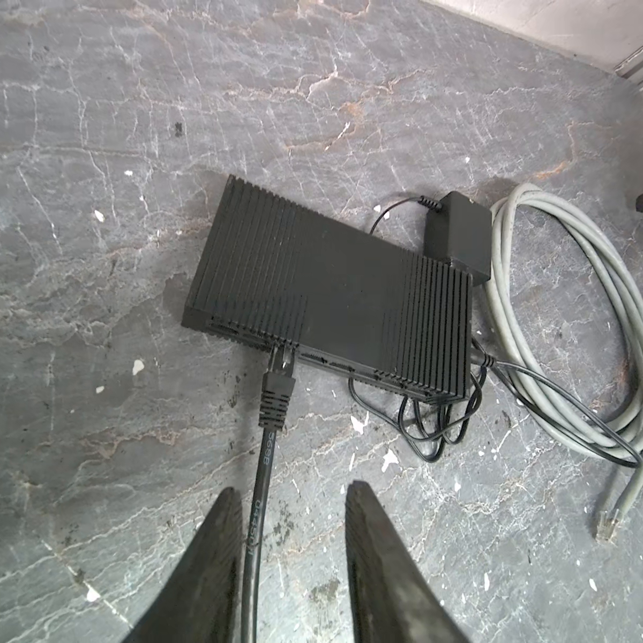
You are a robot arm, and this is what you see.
**In the camera's view, should the gripper head left or right to get from the black switch to the black adapter?
[A] right
[B] left**
A

**Should a gripper that must stay clear of the black adapter avoid moving left from the black switch, as seen by the camera?
[A] no
[B] yes**
A

